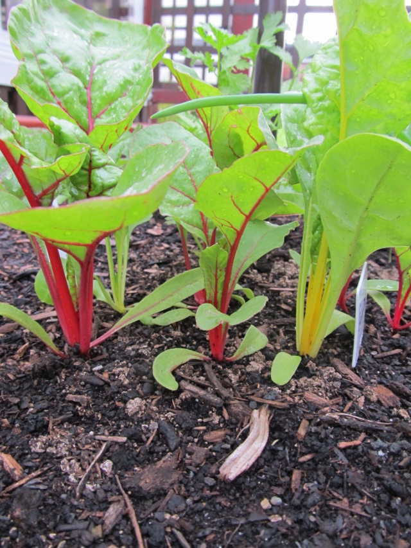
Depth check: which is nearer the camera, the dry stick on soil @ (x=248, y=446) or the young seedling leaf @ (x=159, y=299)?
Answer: The dry stick on soil.
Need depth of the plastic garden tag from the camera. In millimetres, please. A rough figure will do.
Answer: 332 millimetres.
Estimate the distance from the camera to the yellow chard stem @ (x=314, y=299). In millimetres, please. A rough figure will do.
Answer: 349 millimetres.
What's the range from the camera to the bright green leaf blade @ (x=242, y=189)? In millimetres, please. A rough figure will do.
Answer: 292 millimetres.
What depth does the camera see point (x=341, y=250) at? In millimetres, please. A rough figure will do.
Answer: 317 millimetres.
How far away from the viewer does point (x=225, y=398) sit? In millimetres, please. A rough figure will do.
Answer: 329 millimetres.
